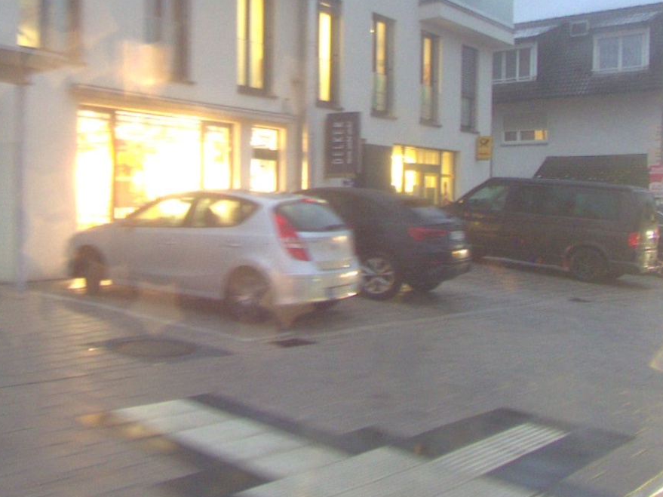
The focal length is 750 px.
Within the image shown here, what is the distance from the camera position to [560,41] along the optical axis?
119ft

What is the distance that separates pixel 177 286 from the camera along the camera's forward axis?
9010mm

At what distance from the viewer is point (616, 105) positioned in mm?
33110

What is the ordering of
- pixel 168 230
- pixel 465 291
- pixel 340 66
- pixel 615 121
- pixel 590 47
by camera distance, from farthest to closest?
pixel 590 47
pixel 615 121
pixel 340 66
pixel 465 291
pixel 168 230

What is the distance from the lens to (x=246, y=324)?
8.24 metres

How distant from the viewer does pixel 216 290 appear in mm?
8695

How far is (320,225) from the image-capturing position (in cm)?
846

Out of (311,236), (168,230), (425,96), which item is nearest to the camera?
(311,236)

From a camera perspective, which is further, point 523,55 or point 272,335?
point 523,55

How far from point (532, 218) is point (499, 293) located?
184 inches

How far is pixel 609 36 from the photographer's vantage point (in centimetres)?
3344

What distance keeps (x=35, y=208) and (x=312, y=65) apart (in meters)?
7.12

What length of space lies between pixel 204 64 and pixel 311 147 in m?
3.12

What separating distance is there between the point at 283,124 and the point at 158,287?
24.5ft

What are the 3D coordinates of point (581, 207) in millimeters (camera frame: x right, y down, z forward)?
(4908, -801, 16312)

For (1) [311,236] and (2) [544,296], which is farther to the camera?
(2) [544,296]

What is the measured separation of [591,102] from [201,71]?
23.9 metres

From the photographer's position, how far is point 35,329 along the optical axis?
7.05 metres

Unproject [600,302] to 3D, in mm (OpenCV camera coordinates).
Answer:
(4080, 782, 12719)

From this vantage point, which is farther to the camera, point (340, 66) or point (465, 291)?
point (340, 66)

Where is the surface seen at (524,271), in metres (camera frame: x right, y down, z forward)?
(3.79, 0.44, 16.18)

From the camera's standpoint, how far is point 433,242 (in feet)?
35.8

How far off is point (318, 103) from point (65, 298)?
9171mm
